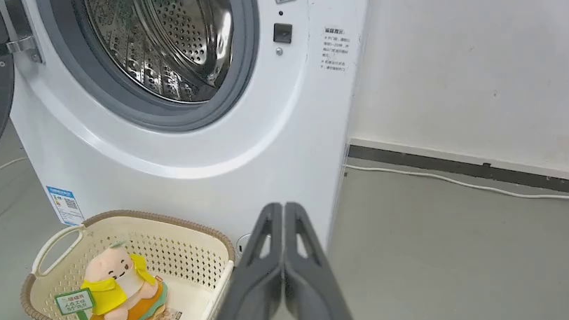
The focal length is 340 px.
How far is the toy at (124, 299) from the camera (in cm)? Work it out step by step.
Real size ≈ 13.6 cm
Edges: (85, 274), (154, 318)
Size in the image = √((154 − 85)² + (318 − 274)²) = 82 px
Distance from the camera = focal length × real size ÷ size in the image = 340 × 13.6 ÷ 82 = 56.4 cm
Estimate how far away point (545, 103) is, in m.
0.833
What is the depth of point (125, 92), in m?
0.569
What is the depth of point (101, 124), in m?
0.588
